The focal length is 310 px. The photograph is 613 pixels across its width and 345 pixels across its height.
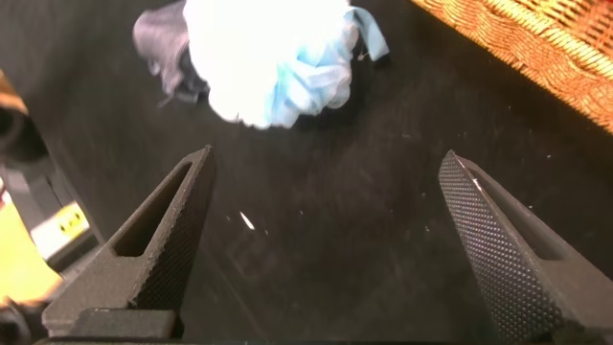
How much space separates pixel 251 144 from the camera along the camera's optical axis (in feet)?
1.11

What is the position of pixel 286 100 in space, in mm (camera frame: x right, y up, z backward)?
(-14, 61, -251)

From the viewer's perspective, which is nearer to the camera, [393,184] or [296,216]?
[393,184]

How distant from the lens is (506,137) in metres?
0.24

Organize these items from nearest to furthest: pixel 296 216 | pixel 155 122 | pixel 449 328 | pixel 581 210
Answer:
pixel 581 210, pixel 449 328, pixel 296 216, pixel 155 122

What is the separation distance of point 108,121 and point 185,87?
6.49 inches

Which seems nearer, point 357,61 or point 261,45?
point 261,45

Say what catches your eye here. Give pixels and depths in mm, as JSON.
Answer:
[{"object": "light blue bath pouf", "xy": [268, 57], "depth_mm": 230}]

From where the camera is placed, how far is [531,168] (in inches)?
9.28

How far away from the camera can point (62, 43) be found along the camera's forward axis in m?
0.48

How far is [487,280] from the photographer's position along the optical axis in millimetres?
94

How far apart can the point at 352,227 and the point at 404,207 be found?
0.05 m

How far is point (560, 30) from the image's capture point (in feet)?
0.58

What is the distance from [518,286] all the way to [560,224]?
0.654 ft

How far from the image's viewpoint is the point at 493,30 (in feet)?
0.73

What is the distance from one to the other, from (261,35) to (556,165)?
0.24 meters

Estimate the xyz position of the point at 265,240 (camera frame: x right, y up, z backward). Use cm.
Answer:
(-4.0, -6.7, -32.5)

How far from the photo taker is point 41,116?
491 millimetres
